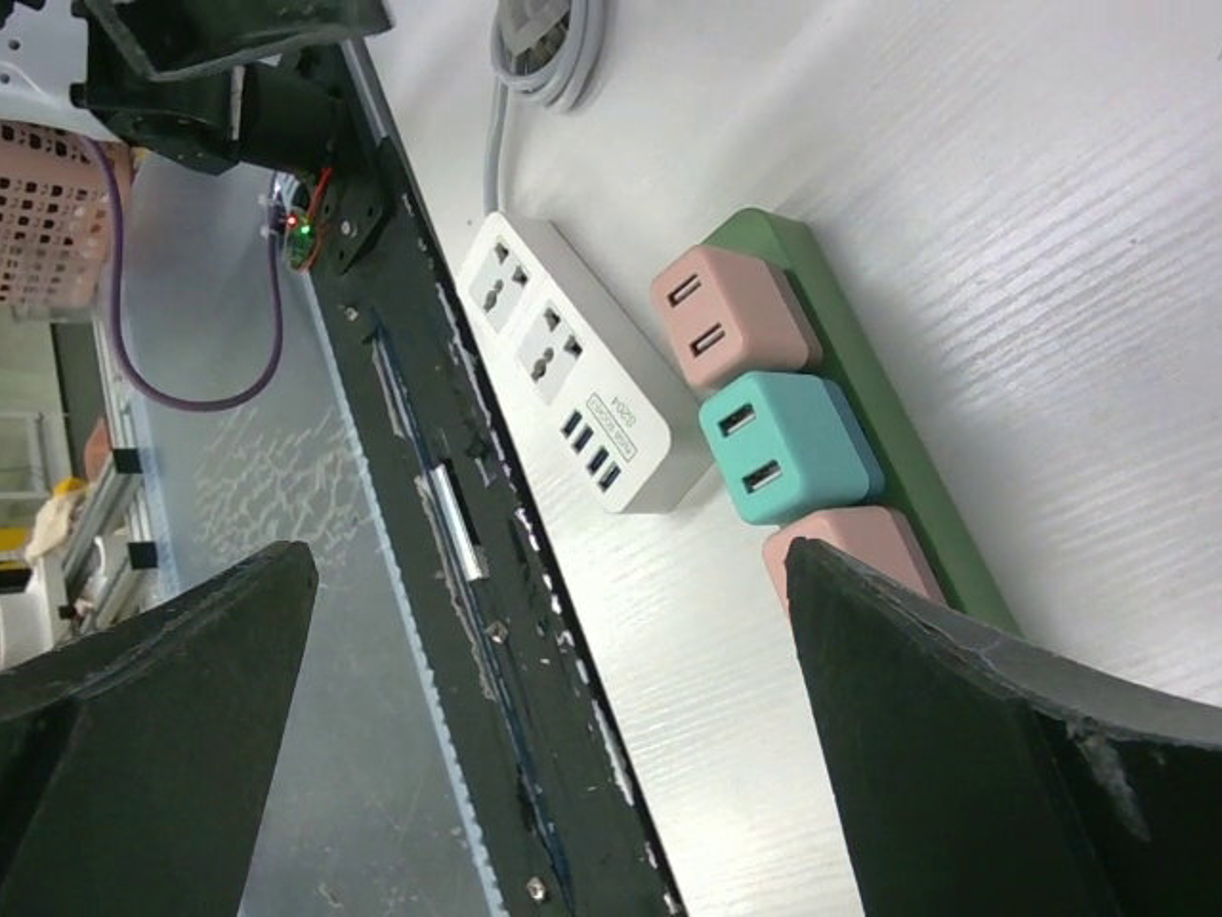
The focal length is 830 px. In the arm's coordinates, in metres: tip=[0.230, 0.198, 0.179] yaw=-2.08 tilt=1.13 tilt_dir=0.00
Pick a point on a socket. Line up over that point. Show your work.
Socket: pixel (615, 400)
Where the gripper would land: (927, 523)
Gap right in the picture: about -0.110 m
Gap up in the picture: about 0.045 m
Picture right, in the arm's axes = (cos(yaw), sin(yaw)) = (cos(-2.08), sin(-2.08)) = (-0.487, -0.873)
Picture up, in the arm's axes = (-sin(yaw), cos(yaw)) = (0.873, -0.487)
Move = gap right * picture right + gap up * picture up = -0.110 * (-0.487, -0.873) + 0.045 * (0.873, -0.487) = (0.093, 0.074) m
Target = tip + move = (0.230, 0.198) + (0.093, 0.074) = (0.323, 0.272) m
Distance to move = sqrt(0.093^2 + 0.074^2) = 0.119 m
Lined up to begin with (within 0.02 m)? 0.119 >= 0.02, so no
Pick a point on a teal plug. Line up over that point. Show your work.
Teal plug: pixel (791, 447)
Where the gripper would land: (927, 523)
Gap right in the picture: about -0.005 m
Gap up in the picture: about 0.022 m
Picture right, in the arm's axes = (cos(yaw), sin(yaw)) = (cos(-2.08), sin(-2.08)) = (-0.487, -0.873)
Picture up, in the arm's axes = (-sin(yaw), cos(yaw)) = (0.873, -0.487)
Move = gap right * picture right + gap up * picture up = -0.005 * (-0.487, -0.873) + 0.022 * (0.873, -0.487) = (0.022, -0.006) m
Target = tip + move = (0.230, 0.198) + (0.022, -0.006) = (0.252, 0.192) m
Distance to move = sqrt(0.022^2 + (-0.006)^2) = 0.023 m
Lined up to begin with (within 0.02 m)? 0.023 >= 0.02, so no
